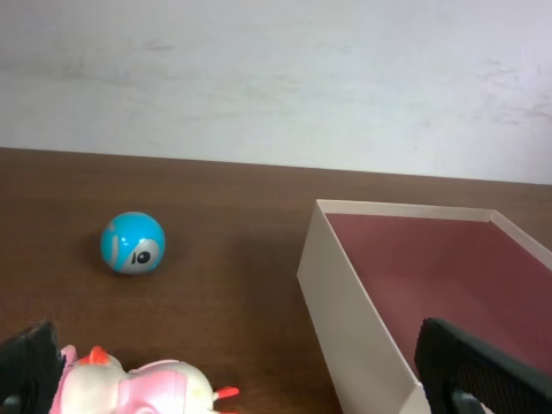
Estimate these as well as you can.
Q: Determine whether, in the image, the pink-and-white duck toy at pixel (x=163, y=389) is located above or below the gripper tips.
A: below
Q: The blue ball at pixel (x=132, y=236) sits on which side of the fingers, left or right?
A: left
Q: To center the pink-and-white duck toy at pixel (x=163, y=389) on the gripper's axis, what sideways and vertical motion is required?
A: 4.4 cm left / 11.2 cm down
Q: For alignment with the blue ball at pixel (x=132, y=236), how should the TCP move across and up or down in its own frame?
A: 9.8 cm left / 9.6 cm down
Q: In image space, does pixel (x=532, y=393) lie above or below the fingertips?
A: below
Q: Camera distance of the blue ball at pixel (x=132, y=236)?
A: roughly 33.2 cm
